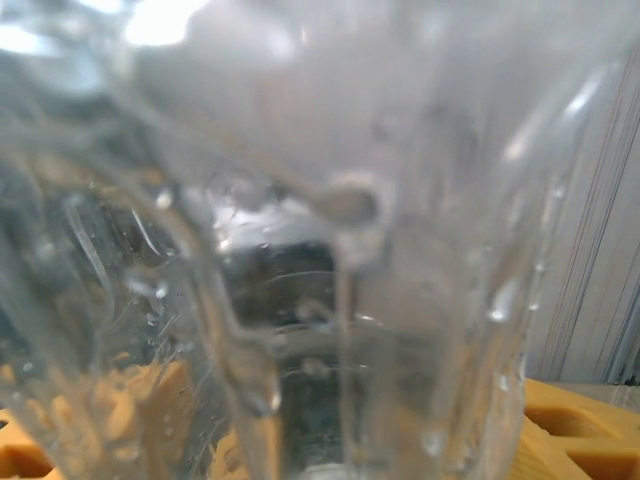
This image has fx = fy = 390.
Looking at this photo, what's the depth of the spot at (x=542, y=351) in m? Just the number.
0.856
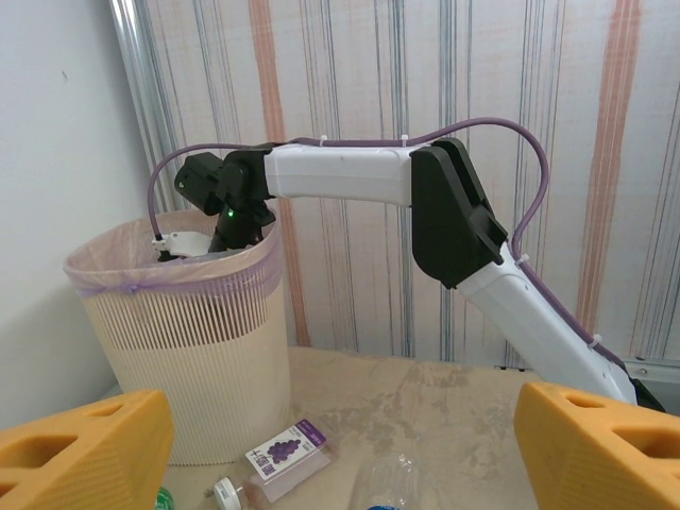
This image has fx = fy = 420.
Looking at this photo, what's the depth of the spot at (x=34, y=364) in m? Just the number.
0.672
